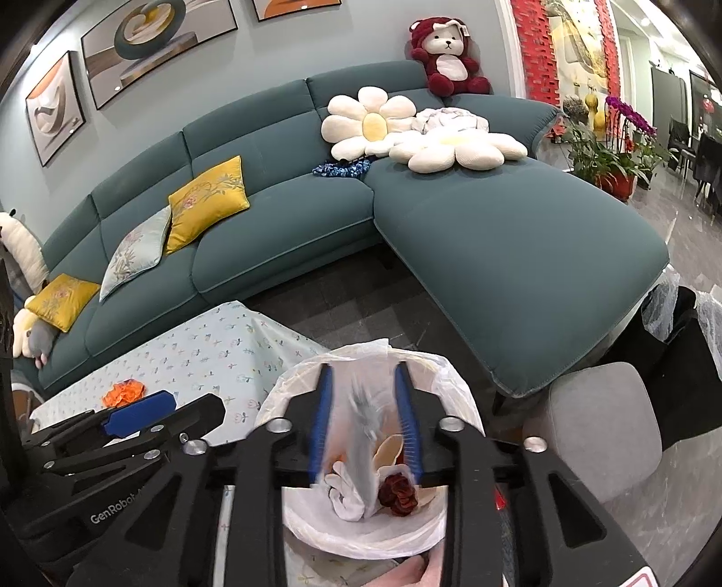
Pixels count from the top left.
the surface at (x=196, y=124) ↔ the surface at (x=141, y=261) distance = 0.777 metres
distance camera to the surface at (x=141, y=261) = 0.873 metres
camera depth of the surface at (x=238, y=141) = 1.142 metres
depth reading for the surface at (x=356, y=184) = 0.948 metres
depth at the surface at (x=379, y=188) = 0.892 metres
the surface at (x=232, y=397) z distance from camera = 0.365 metres
